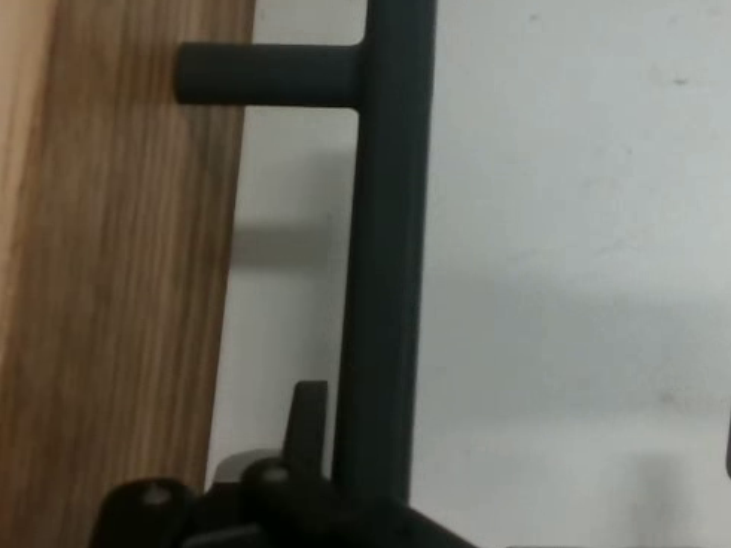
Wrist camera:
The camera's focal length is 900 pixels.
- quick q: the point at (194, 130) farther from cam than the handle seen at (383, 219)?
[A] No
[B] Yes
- [B] Yes
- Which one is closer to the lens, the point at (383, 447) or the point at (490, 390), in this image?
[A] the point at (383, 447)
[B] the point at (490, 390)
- [A] the point at (383, 447)
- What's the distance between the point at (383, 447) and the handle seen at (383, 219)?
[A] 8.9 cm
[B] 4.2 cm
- [B] 4.2 cm
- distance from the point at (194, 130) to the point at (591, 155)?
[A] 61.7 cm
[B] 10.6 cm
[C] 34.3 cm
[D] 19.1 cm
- [B] 10.6 cm
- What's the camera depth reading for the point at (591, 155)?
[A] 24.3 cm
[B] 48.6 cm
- [A] 24.3 cm
